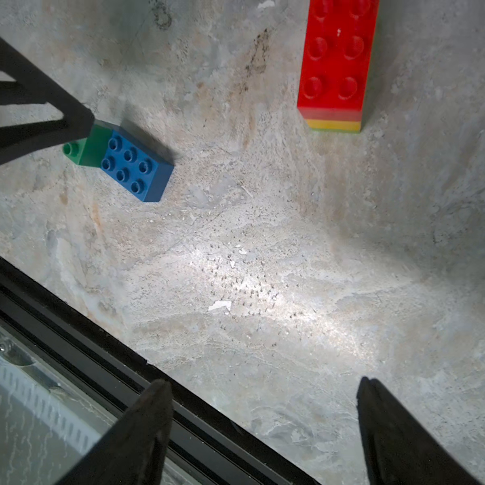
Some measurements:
Prompt: How far in the gripper's pointing direction does the lime green brick seen at (86, 152) lie beyond the fingertips? Report lengths in inches. Digits only.
Response: 5.5

Prompt: How far off is the blue brick seen at (131, 164) from the hand's fingertips? Report lengths in inches. Digits only.
Response: 7.0

Prompt: Give me the side offset to the lime green brick seen at (86, 152), measured from the fingertips. Report lengths in inches.
Response: left 4.9

